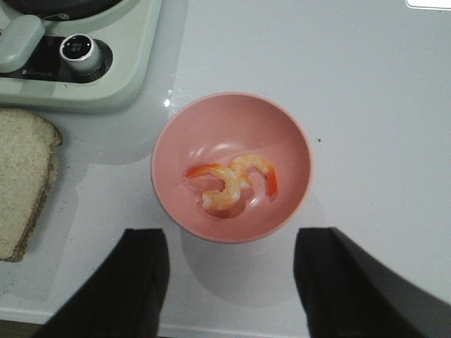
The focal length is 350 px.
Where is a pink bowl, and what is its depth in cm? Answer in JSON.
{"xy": [224, 126], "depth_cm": 34.1}
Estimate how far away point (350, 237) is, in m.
0.318
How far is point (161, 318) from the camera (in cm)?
30.0
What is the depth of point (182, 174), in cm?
33.1
